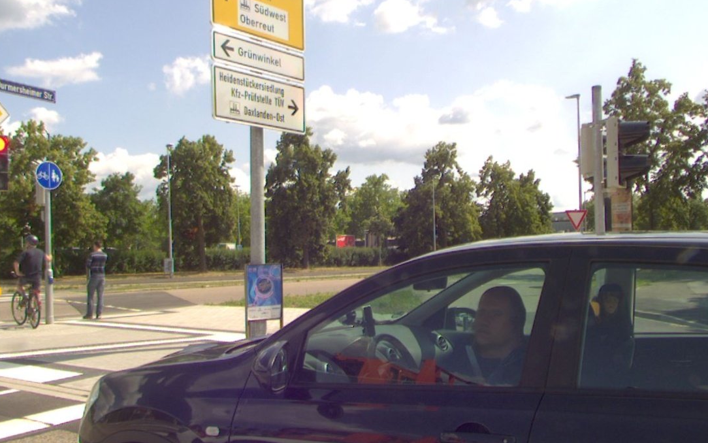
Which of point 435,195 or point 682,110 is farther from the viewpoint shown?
point 435,195

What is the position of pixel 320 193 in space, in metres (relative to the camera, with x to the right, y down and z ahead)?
(-2.80, -2.20, 52.64)

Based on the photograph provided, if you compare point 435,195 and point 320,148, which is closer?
point 320,148

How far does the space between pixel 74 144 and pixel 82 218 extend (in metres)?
5.14

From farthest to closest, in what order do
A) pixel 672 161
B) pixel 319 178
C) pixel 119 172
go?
pixel 319 178
pixel 119 172
pixel 672 161

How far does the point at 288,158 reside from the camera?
5117cm

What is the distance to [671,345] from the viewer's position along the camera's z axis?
3.06 metres

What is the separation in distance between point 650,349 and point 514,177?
2958 inches

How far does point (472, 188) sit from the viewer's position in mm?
67436

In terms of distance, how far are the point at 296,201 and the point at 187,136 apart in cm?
987

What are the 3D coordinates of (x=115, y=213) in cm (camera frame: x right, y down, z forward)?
(-1743, -57, 4634)

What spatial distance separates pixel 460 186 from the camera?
66525mm

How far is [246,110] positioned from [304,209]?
41069 mm

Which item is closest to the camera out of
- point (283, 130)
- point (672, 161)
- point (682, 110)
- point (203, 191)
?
point (283, 130)

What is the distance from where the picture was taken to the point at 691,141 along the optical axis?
109 feet

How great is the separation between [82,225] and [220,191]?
9.74m

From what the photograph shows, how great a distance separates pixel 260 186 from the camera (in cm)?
5303

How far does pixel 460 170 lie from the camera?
68.6 metres

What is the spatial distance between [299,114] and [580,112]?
24063 millimetres

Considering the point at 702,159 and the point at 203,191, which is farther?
the point at 203,191

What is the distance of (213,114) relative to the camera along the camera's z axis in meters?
9.61

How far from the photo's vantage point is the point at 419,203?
66.0 meters

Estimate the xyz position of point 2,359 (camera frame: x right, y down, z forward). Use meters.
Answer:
(-5.01, 1.90, 8.94)
